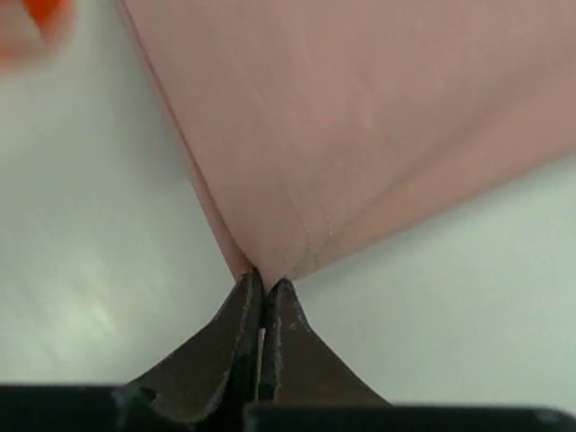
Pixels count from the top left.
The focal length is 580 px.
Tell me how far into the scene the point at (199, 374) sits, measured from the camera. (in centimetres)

Looks like 8.5 centimetres.

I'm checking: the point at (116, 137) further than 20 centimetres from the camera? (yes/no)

Yes.

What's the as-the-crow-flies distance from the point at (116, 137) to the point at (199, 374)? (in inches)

Close to 12.4 inches.

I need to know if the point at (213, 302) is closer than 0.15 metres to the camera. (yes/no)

No.

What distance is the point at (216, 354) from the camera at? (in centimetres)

About 9.3 centimetres from the camera.

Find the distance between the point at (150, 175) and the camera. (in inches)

It's about 14.7 inches away.

